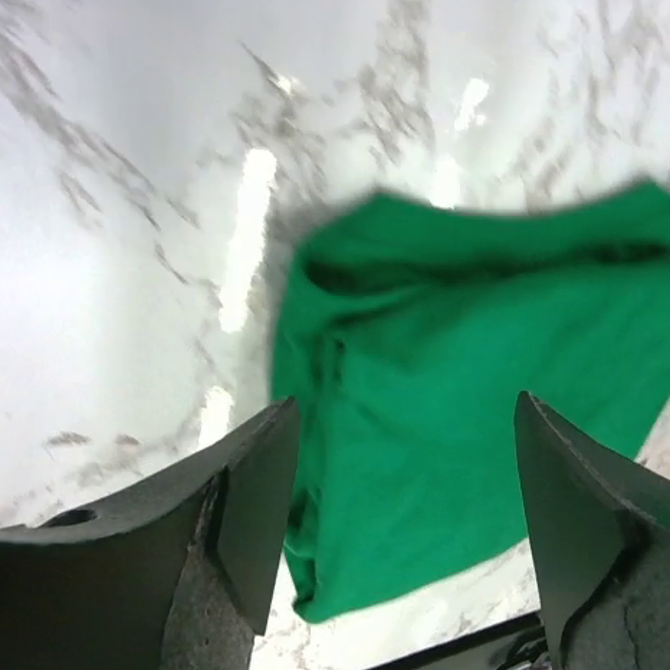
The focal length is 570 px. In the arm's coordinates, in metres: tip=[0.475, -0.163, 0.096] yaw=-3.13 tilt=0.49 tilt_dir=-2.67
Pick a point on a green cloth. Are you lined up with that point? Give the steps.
Green cloth: at (426, 315)
Going straight down, the gripper lands at: (332, 294)
Error right in the image ≈ 0.033 m
Error up in the image ≈ -0.016 m
Image right, in the arm's axes = (cos(yaw), sin(yaw)) = (cos(-3.13), sin(-3.13)) = (-1.000, -0.012)
Image up, in the arm's axes = (-sin(yaw), cos(yaw)) = (0.012, -1.000)
Move = error right · image right + error up · image up = 0.033 · (-1.000, -0.012) + (-0.016) · (0.012, -1.000) = (-0.033, 0.016) m
Goal = tip + move = (0.475, -0.163) + (-0.033, 0.016) = (0.442, -0.147) m
Length of the move = √((-0.033)² + 0.016²) = 0.037 m
Lined up (within 0.02 m)? 0.037 ≥ 0.02, so no
